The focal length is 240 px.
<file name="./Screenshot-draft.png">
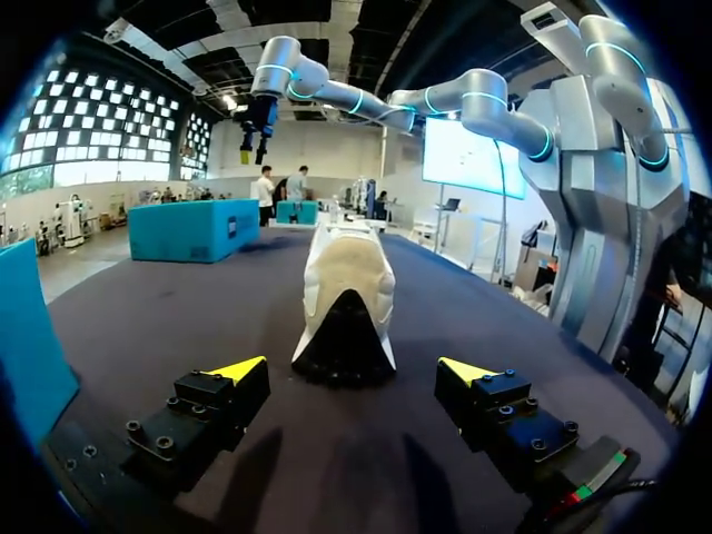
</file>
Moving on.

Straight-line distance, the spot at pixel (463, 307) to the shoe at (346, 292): 27.5 centimetres.
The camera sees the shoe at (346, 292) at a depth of 16.2 centimetres.
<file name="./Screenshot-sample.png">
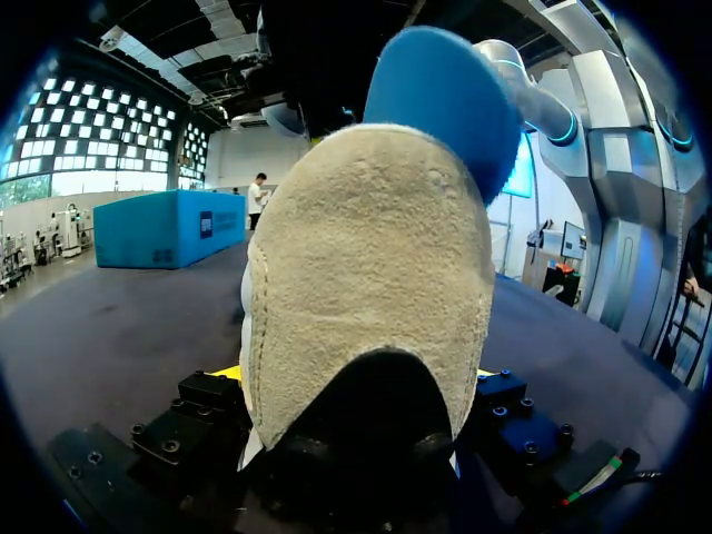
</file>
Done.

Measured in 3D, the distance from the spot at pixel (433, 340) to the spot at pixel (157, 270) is 45.1 centimetres.
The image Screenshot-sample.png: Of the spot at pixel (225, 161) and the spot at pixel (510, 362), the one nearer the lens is the spot at pixel (510, 362).
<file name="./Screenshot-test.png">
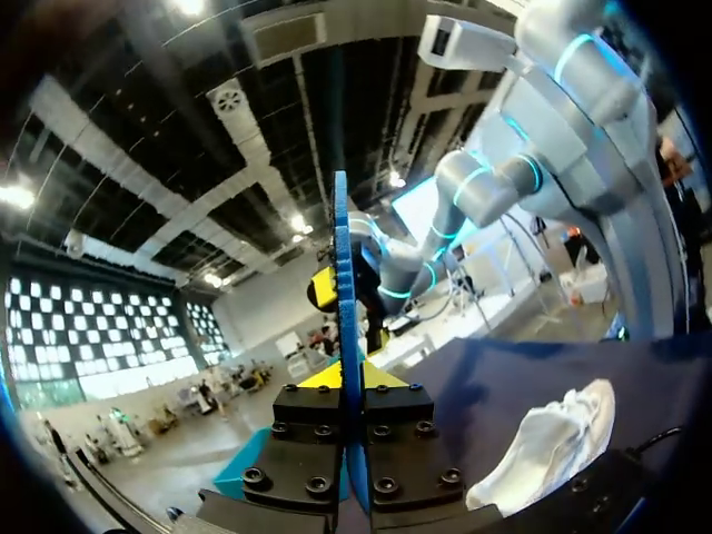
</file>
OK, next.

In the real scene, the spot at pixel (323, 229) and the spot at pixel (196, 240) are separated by 446.9 centimetres, point to point.
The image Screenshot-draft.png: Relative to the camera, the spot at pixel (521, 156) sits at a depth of 55.8 centimetres.
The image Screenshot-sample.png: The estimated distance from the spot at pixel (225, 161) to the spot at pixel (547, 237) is 695.4 centimetres.
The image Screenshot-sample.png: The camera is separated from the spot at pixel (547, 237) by 213.2 centimetres.
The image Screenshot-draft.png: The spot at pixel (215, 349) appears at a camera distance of 19.9 centimetres.
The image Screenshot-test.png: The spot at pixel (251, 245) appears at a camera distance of 725.3 centimetres.
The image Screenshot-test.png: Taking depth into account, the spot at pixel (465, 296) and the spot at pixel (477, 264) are 73.0 centimetres apart.
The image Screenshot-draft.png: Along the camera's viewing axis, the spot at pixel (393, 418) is 15.0 centimetres out.
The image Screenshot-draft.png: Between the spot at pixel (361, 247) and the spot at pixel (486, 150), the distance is 219.4 centimetres.
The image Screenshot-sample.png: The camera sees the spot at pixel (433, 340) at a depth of 5.1 centimetres.
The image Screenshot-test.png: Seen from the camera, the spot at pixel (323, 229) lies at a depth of 844.9 centimetres.
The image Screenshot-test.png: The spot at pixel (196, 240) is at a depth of 592.1 centimetres.
